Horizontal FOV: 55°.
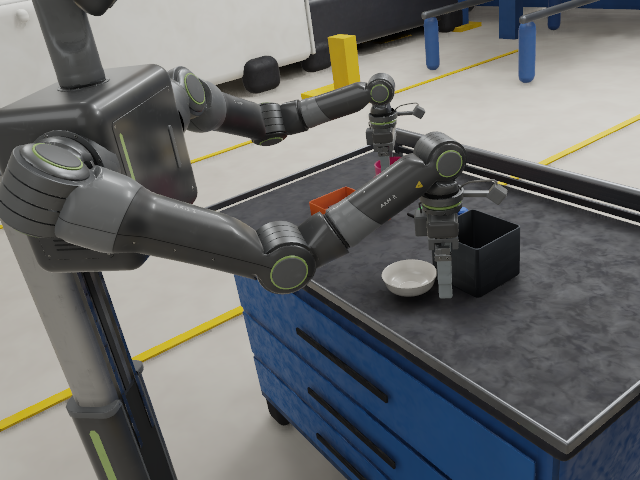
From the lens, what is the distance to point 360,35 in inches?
317.36

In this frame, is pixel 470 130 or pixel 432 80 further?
pixel 432 80

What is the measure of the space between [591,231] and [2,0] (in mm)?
6142

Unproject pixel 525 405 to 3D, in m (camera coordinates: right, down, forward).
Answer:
(0.367, 0.295, 1.093)

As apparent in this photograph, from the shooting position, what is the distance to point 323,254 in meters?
0.927

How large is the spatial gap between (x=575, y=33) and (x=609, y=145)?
159.20 inches

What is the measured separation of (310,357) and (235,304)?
1477 millimetres

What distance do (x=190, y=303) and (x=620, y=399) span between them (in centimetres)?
254.9

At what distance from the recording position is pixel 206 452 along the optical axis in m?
2.320

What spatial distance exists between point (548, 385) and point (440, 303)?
336mm

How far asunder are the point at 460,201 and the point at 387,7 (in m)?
7.855

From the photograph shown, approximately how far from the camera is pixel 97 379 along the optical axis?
119.2 cm

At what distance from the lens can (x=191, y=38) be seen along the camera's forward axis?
6.634 m

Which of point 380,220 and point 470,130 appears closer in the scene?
point 380,220

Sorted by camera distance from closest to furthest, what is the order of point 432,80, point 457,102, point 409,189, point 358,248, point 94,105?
point 94,105
point 409,189
point 358,248
point 457,102
point 432,80

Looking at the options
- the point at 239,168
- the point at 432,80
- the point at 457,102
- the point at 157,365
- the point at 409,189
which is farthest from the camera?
the point at 432,80

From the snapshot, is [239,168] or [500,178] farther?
[239,168]

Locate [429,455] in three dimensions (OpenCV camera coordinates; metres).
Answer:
(0.255, 0.502, 1.427)

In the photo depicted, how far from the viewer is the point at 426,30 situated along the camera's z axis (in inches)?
269.00

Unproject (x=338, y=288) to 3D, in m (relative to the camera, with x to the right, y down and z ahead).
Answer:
(0.046, 0.121, 1.524)

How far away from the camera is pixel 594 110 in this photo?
5.108 metres

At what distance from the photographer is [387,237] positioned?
5.659 feet

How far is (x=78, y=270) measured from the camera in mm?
968
